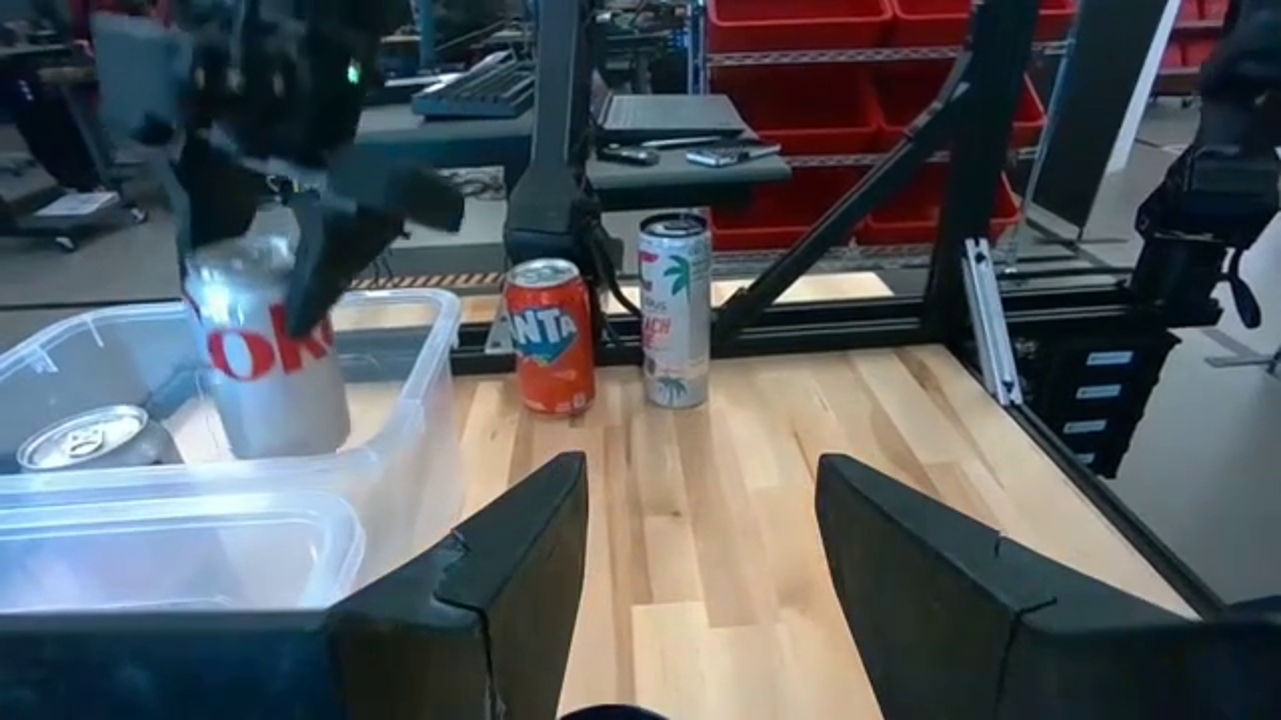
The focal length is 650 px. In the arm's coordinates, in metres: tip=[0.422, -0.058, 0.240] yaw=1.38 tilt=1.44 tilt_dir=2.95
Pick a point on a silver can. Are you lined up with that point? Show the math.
Silver can: pixel (277, 389)
Spot straight below the gripper: below the image
Gap right in the image ≈ -0.201 m
Gap up in the image ≈ 0.197 m
Image right, in the arm's axes = (cos(yaw), sin(yaw)) = (cos(1.38), sin(1.38)) = (0.190, 0.982)
Image up, in the arm's axes = (-sin(yaw), cos(yaw)) = (-0.982, 0.190)
Move = gap right * image right + gap up * image up = -0.201 * (0.190, 0.982) + 0.197 * (-0.982, 0.190) = (-0.232, -0.160) m
Target = tip + move = (0.422, -0.058) + (-0.232, -0.160) = (0.190, -0.218) m
Length of the move = sqrt((-0.232)^2 + (-0.160)^2) = 0.282 m
Lined up (within 0.02 m)? 0.282 >= 0.02, so no
